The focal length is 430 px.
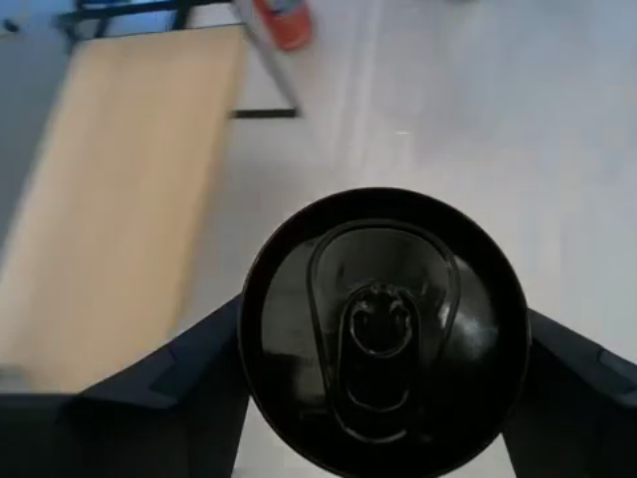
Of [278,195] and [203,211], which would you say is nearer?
[203,211]

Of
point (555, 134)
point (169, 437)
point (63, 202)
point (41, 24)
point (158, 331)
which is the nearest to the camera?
point (169, 437)

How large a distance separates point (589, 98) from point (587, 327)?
22.9cm

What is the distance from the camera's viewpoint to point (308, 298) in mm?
83

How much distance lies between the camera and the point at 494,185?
434mm

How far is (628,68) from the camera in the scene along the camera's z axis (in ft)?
1.427

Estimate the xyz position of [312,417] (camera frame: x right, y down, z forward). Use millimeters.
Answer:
(-1, 33, 78)

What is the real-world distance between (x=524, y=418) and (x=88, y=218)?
1.272ft

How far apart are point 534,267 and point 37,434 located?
425mm

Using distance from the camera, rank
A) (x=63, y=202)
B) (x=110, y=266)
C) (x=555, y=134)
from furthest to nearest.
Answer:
(x=555, y=134), (x=63, y=202), (x=110, y=266)

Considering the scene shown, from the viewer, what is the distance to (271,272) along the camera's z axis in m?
0.086

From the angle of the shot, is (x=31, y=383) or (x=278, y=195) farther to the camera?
(x=278, y=195)

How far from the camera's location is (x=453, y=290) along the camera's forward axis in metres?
0.081

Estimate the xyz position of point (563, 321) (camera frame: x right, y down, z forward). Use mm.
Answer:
(214, 73, 378)

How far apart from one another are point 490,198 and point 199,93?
0.972 feet

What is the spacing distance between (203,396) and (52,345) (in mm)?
340

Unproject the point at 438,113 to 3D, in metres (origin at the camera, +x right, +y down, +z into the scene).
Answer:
(0.132, -0.138, 0.477)

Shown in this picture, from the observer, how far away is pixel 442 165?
45.6 cm

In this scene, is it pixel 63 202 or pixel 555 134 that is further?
pixel 555 134

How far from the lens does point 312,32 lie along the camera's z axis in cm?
52.9

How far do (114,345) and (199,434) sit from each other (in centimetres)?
29.4

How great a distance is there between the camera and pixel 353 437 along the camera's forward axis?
7.7 centimetres

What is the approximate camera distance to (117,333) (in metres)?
0.330
